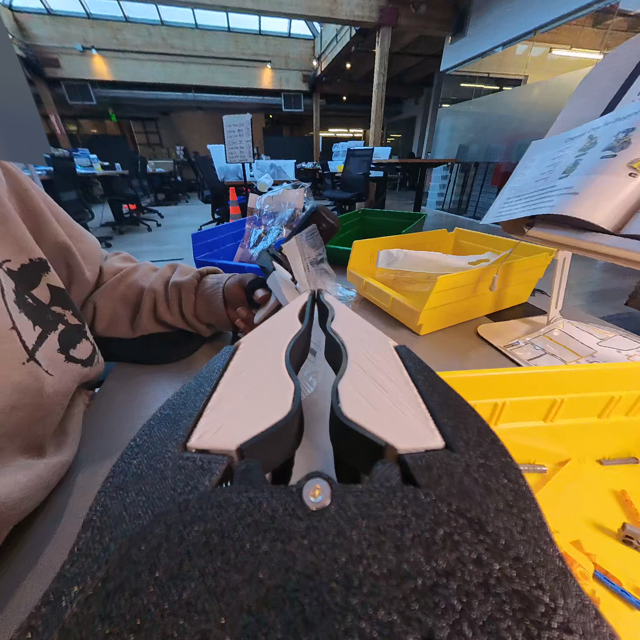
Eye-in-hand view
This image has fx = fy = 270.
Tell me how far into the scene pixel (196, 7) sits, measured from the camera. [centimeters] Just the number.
381.8
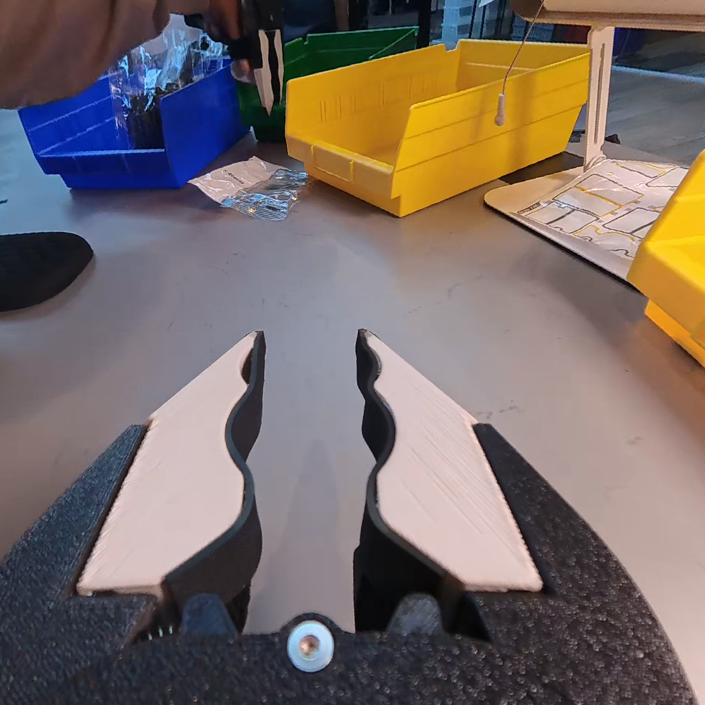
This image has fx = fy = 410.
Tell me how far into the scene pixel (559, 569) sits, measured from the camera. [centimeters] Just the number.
6.6
